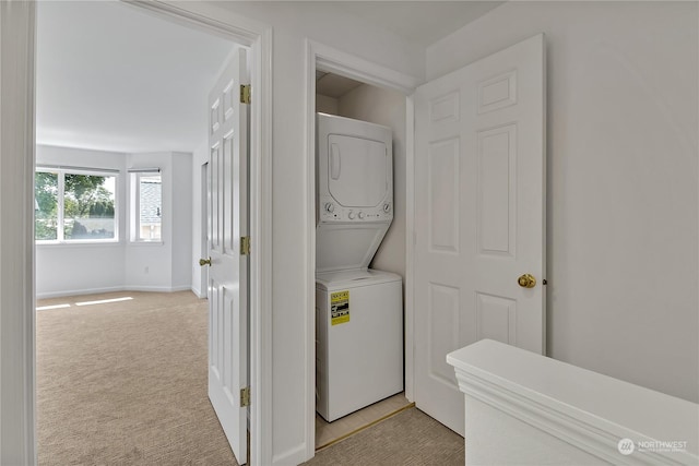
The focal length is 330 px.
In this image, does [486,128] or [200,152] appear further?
[200,152]

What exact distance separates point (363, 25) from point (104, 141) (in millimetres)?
4735

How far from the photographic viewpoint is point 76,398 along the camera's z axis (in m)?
2.27

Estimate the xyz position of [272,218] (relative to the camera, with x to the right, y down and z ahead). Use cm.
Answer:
(-37, -7, 158)

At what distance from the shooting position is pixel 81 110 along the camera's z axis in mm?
3473

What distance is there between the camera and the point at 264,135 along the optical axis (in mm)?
1543

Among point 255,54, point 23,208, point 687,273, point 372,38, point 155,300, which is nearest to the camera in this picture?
point 23,208

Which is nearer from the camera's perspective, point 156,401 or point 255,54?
point 255,54

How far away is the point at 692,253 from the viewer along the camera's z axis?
46.4 inches

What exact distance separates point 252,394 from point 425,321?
1.11 metres

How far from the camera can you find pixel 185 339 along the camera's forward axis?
338cm

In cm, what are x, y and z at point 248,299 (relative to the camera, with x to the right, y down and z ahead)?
(-51, 34, 167)

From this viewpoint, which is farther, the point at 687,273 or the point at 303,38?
the point at 303,38

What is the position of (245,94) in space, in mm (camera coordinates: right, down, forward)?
(-511, -680, 1614)

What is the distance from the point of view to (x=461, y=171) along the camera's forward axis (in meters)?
1.86

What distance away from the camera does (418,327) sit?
215cm

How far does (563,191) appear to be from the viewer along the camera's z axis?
1.53 metres

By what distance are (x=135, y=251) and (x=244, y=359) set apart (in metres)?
5.23

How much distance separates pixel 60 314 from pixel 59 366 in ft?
6.39

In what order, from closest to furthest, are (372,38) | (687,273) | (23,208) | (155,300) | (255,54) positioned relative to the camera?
(23,208) < (687,273) < (255,54) < (372,38) < (155,300)

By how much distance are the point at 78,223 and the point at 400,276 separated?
227 inches

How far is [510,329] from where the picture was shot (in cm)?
165

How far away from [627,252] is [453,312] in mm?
875
